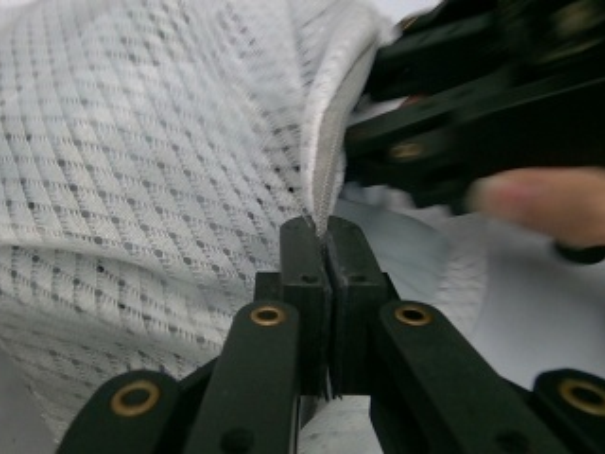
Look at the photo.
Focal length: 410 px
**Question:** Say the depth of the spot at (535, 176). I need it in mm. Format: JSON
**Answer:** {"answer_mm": 117}

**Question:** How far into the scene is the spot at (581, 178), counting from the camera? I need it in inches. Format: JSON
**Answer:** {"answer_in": 4.5}

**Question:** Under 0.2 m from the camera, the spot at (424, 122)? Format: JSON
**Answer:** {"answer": true}

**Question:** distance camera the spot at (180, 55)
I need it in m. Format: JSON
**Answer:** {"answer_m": 0.141}

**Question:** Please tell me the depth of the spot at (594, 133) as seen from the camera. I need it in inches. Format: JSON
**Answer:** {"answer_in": 4.2}

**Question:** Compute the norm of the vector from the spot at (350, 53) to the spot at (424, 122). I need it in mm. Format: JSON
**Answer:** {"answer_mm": 32}

